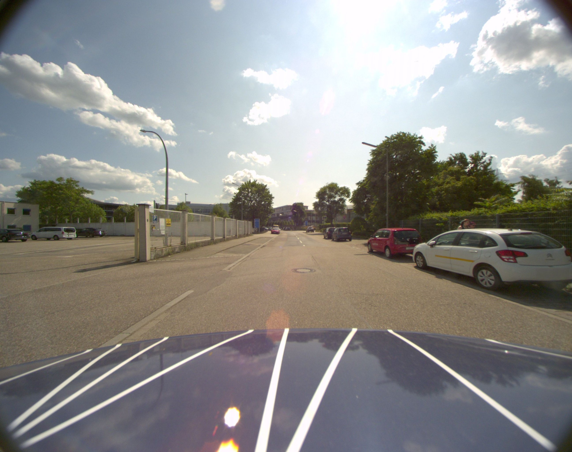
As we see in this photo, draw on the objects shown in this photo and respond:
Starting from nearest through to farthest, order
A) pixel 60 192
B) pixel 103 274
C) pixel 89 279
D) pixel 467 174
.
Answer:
pixel 89 279
pixel 103 274
pixel 467 174
pixel 60 192

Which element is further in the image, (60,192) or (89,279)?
(60,192)

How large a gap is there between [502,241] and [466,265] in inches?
38.6

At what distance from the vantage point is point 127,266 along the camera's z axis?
27.9 ft

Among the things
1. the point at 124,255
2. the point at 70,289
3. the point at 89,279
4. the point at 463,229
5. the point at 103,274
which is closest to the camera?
the point at 70,289

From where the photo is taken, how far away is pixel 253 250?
14.7 meters

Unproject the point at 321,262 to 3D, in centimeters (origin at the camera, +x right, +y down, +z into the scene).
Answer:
(164, 163, 967)

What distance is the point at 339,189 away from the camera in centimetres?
4858

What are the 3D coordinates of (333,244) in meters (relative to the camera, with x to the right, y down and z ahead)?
(4.47, 1.57, 19.26)

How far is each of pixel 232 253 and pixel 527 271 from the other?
12.1 m

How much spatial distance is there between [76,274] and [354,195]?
2945cm

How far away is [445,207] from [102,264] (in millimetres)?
26018

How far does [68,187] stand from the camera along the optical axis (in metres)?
39.5

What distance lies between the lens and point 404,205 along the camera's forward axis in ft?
64.5

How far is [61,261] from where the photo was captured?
9.81 m

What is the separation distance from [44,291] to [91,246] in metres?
18.5

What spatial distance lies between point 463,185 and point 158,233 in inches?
968

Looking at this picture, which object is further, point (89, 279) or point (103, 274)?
point (103, 274)

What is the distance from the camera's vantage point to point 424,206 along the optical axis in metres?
19.6

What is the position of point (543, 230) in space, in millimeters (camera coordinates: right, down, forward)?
(9214, 78, 7220)

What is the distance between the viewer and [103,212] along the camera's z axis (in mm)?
45512

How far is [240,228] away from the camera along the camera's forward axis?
25.8 meters
